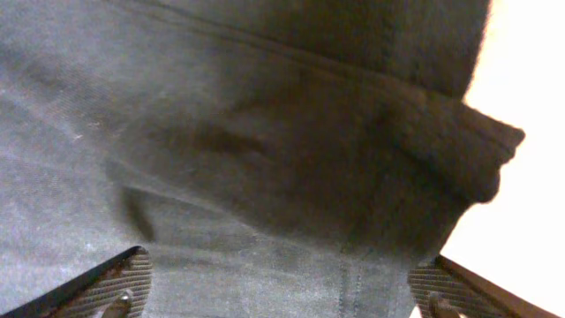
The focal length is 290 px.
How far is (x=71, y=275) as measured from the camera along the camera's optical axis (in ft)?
0.423

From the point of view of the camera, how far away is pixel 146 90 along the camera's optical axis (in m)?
0.086

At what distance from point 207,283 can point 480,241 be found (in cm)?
11.1

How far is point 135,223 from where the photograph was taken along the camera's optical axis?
0.110 meters

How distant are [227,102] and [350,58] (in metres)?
0.037

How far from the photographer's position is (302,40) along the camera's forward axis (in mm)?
75

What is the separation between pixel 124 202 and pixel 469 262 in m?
0.133

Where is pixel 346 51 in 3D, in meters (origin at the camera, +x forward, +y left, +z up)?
(0.075, -0.018, 0.028)

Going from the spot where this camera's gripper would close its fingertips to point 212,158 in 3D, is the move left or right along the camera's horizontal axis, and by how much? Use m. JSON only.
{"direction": "left", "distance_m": 0.022}

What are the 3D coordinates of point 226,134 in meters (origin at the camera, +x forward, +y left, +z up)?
(0.089, 0.017, 0.007)

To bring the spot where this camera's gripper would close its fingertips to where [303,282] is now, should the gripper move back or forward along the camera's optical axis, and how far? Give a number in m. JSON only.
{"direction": "forward", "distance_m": 0.025}

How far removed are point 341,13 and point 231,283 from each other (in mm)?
112

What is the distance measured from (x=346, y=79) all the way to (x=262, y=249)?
71 millimetres

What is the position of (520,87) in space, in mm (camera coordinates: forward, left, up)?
(77, -65, 19)

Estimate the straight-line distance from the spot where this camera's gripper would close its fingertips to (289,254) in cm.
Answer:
1.8

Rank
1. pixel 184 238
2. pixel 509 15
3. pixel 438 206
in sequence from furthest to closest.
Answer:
pixel 184 238 > pixel 438 206 > pixel 509 15

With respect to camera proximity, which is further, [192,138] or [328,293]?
[328,293]

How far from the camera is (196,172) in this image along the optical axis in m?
0.096

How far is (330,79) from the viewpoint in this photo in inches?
3.10

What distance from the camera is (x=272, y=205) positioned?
3.87 inches

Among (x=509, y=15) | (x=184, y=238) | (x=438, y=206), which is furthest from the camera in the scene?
(x=184, y=238)

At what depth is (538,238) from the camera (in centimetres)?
10.1

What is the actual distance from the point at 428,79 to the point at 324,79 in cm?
2.8

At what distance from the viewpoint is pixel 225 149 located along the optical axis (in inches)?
3.61

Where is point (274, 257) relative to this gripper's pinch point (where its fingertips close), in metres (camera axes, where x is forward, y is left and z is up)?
(0.019, 0.002, -0.005)

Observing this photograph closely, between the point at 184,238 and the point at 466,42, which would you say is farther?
the point at 184,238
